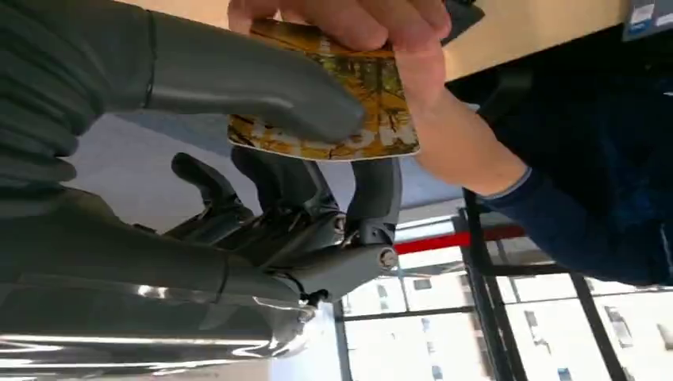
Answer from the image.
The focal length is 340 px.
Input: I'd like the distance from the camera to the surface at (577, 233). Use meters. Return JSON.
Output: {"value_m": 0.473}
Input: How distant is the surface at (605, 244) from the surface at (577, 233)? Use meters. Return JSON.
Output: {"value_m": 0.047}
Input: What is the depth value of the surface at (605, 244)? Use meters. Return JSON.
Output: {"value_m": 0.479}
